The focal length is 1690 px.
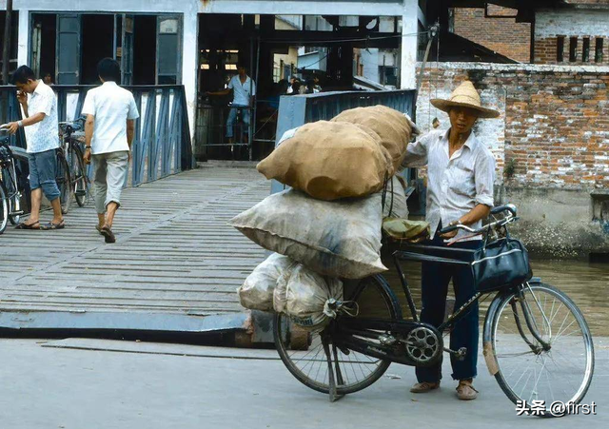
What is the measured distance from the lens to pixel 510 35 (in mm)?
51425

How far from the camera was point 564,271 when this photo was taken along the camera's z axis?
26757 millimetres

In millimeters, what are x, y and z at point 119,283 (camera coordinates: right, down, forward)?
(-1358, 510, 12401)

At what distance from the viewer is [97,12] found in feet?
99.7

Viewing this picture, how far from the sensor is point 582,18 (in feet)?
111

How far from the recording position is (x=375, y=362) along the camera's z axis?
28.7ft

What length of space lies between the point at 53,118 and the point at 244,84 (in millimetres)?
13654

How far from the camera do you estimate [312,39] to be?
1315 inches

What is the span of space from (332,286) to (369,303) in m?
0.41

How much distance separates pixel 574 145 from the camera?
29579 mm

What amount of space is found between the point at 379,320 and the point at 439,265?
2.05 ft

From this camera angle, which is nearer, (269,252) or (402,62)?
(269,252)

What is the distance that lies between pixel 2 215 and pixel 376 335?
27.1 ft

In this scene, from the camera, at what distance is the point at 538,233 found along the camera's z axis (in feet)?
95.2

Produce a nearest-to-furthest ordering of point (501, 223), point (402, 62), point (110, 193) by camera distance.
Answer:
1. point (501, 223)
2. point (110, 193)
3. point (402, 62)

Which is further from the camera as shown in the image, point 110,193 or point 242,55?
point 242,55

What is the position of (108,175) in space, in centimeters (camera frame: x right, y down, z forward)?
(-186, -37, 1598)

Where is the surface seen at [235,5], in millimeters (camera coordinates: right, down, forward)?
(-1210, -3670, 29624)

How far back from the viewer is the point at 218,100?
31157 millimetres

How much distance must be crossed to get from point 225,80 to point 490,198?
2400 cm

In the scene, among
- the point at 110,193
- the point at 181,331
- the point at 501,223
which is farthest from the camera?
the point at 110,193

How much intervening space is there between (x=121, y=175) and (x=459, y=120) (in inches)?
298

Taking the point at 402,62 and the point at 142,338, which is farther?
the point at 402,62
